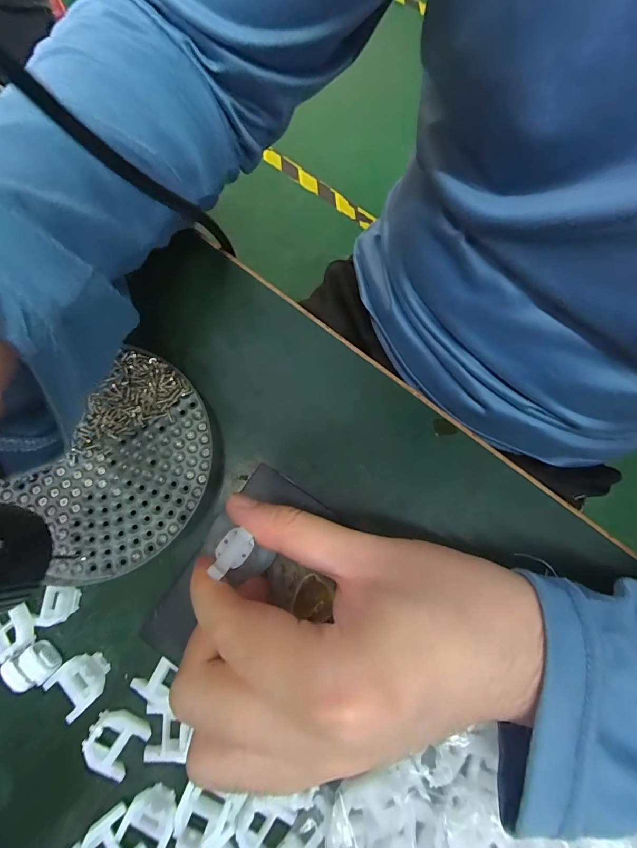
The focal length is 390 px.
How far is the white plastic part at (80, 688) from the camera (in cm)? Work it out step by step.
Endpoints: (100, 653), (68, 724)
Real size ≈ 3.5 cm
Size in pixels = √((100 − 68)² + (724 − 653)²) = 78 px
Distance from the camera = focal length × real size ÷ size in pixels = 390 × 3.5 ÷ 78 = 17.5 cm
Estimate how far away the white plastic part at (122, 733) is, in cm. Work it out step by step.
Endpoints: (132, 713), (94, 772)
Real size ≈ 3.1 cm
Size in pixels = √((132 − 94)² + (772 − 713)²) = 70 px
Distance from the camera = focal length × real size ÷ size in pixels = 390 × 3.1 ÷ 70 = 17.3 cm
